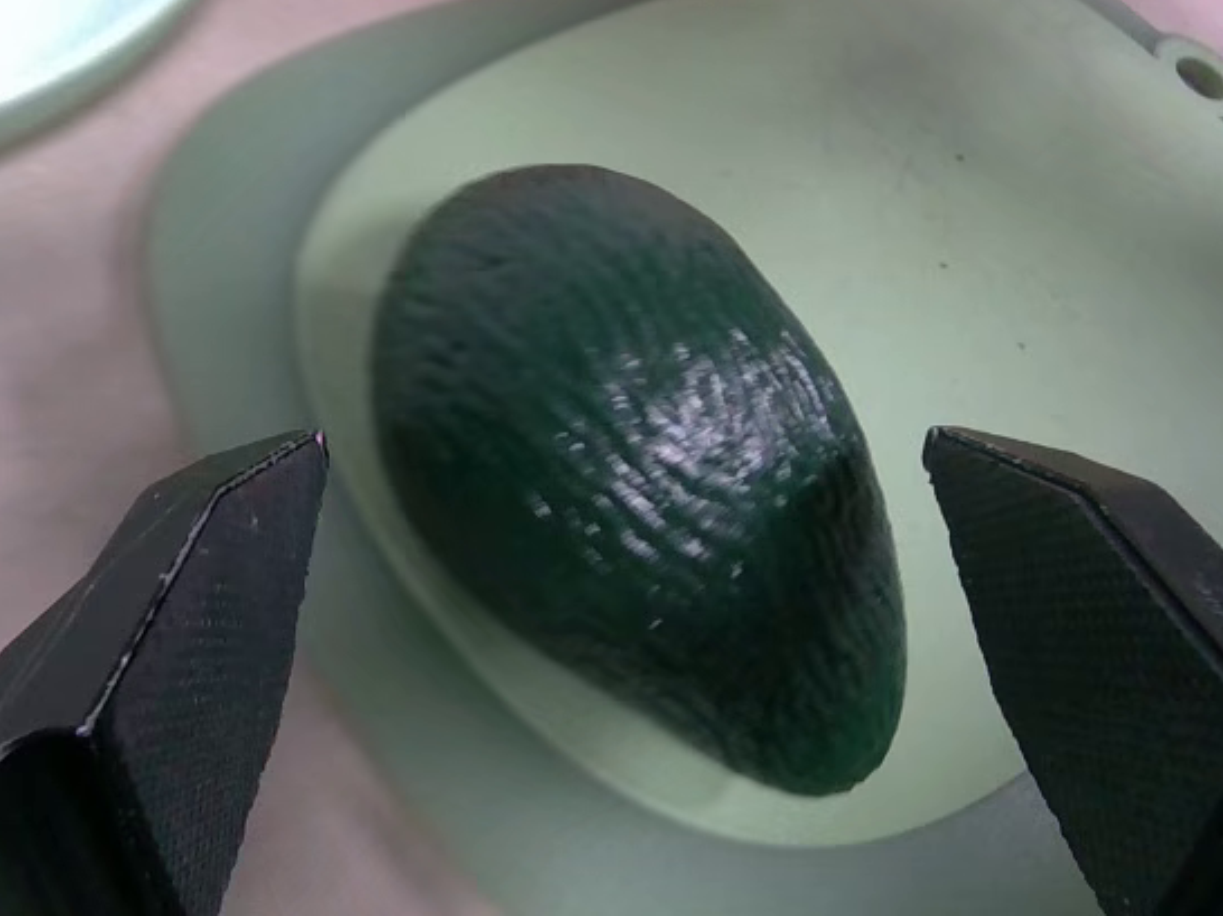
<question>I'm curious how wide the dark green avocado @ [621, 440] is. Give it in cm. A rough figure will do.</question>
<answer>About 5cm, judging by the image.</answer>
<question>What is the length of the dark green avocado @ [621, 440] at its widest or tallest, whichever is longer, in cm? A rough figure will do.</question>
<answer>I'd say 9cm.</answer>
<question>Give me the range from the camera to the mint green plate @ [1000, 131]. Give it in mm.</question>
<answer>I'd say 237mm.</answer>
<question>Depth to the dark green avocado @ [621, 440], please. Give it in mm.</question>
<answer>About 100mm from the camera.</answer>
